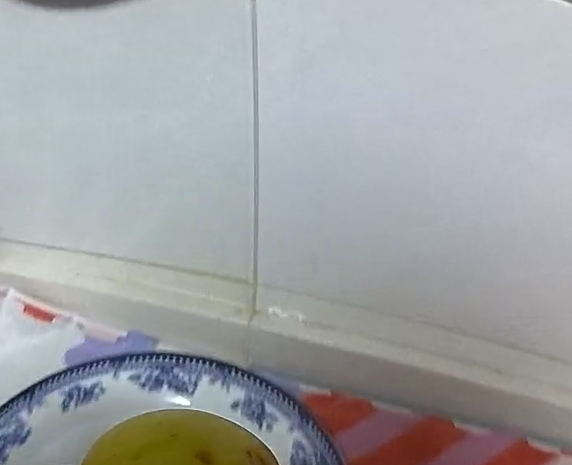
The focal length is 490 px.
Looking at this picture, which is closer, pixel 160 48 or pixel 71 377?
pixel 160 48

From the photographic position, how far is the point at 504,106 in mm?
208

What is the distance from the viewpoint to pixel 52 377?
268 millimetres

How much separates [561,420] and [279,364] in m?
0.186

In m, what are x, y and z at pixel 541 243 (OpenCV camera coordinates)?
(0.134, -0.001, 0.232)

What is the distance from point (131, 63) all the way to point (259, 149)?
3.20 inches

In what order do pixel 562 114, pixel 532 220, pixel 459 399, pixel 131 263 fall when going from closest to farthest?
pixel 562 114, pixel 532 220, pixel 459 399, pixel 131 263

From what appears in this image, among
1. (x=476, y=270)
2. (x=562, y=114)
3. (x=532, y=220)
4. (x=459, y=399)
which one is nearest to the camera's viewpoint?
(x=562, y=114)

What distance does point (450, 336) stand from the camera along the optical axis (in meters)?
0.272

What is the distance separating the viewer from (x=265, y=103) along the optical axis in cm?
23.8

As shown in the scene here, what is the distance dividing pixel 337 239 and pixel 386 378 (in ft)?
0.288

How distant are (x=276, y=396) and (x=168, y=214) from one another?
0.125 metres

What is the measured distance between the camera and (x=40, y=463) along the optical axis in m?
0.223

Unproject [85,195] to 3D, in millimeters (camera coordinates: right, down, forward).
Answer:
(-124, -27, 292)

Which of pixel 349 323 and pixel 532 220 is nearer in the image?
pixel 532 220

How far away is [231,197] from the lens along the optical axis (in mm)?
268

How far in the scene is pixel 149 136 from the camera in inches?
10.30

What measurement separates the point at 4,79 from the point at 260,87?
0.162m

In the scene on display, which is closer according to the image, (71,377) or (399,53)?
(399,53)

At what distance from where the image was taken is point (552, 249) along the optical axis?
0.758 ft

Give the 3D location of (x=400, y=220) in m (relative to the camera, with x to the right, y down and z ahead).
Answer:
(0.059, -0.008, 0.250)

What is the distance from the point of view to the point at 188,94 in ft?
0.802

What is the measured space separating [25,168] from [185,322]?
0.149 metres
